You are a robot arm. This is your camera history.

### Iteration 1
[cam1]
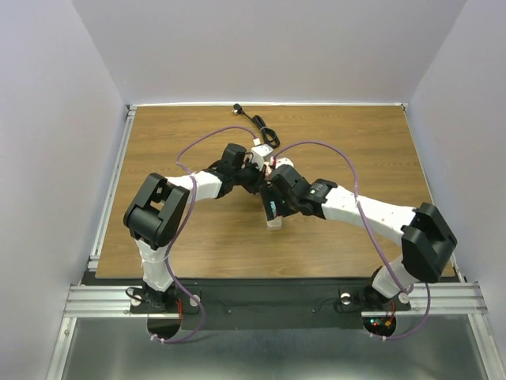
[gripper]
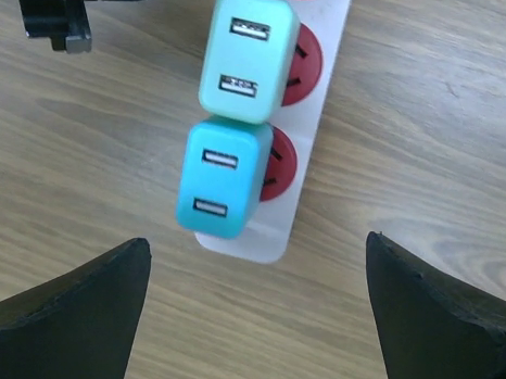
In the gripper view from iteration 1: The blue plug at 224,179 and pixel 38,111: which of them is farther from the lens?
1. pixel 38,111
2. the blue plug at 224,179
1

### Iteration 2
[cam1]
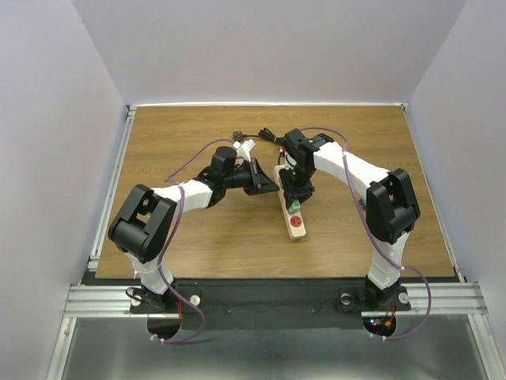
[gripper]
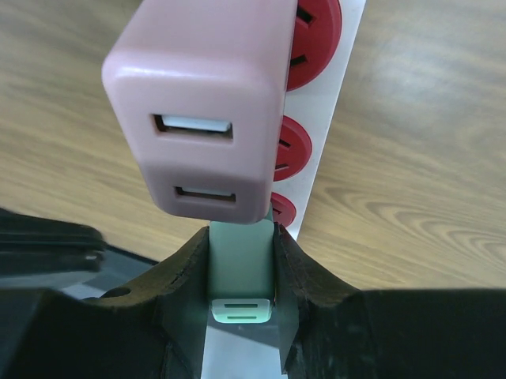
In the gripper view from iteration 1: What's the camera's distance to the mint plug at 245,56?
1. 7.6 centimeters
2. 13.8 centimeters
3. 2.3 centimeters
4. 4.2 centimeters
2
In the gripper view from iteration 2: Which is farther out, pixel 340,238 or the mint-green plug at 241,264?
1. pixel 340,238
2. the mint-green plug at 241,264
1
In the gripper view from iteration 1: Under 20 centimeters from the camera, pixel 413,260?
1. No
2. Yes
2
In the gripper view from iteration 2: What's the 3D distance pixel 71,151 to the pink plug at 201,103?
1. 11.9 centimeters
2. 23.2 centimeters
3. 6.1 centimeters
2
